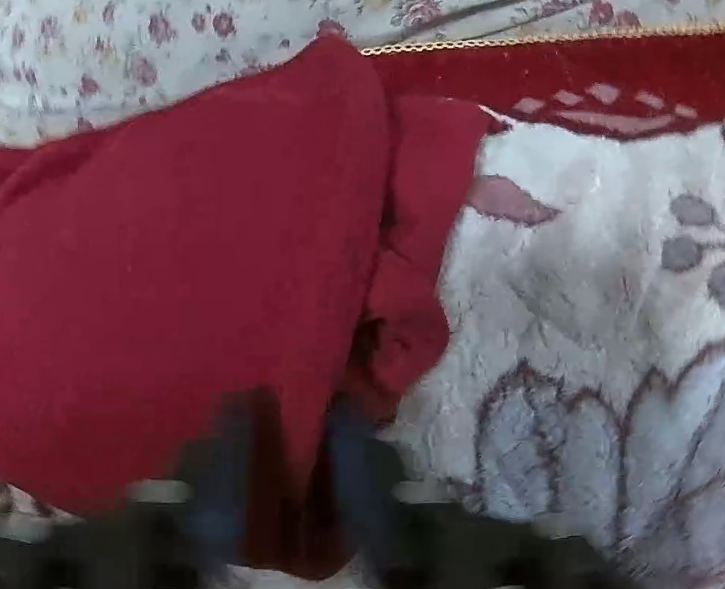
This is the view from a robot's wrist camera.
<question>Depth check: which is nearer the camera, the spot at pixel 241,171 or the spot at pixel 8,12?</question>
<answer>The spot at pixel 241,171</answer>
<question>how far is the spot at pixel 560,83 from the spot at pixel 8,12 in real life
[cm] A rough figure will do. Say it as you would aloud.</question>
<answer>Sixty centimetres</answer>
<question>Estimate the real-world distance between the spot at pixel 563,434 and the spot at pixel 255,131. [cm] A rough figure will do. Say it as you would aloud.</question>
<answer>Seventeen centimetres</answer>
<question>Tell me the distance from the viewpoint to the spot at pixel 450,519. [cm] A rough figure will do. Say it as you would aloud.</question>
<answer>Seven centimetres</answer>
